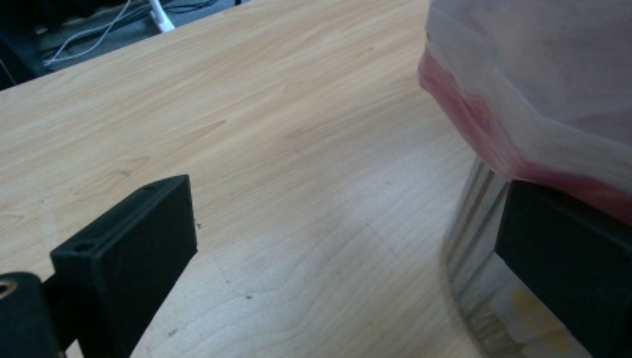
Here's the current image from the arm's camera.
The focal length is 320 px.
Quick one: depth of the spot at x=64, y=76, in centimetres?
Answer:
35.7
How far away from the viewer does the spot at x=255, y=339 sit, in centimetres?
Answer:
18.4
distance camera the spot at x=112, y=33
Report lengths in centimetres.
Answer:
161.6
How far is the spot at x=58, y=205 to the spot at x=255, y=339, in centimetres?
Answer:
19.5
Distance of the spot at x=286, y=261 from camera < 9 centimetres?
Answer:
No.
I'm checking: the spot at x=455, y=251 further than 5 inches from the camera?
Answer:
Yes.
